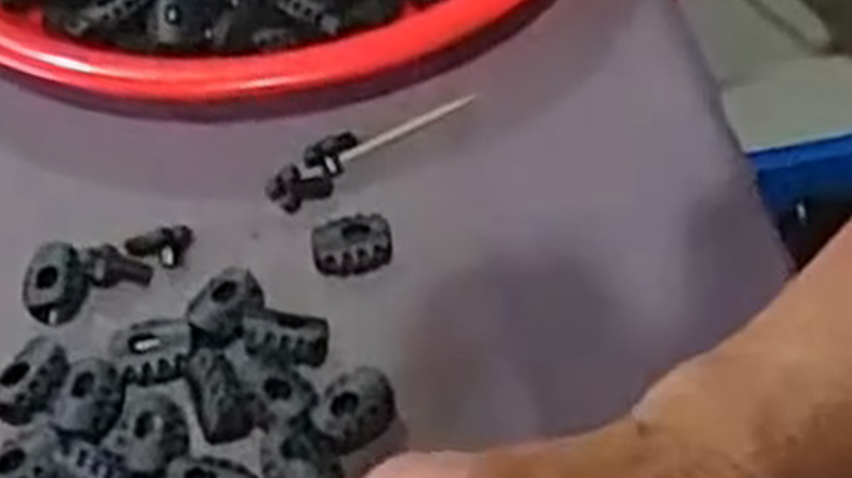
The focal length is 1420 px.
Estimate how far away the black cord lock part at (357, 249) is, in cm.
38.9
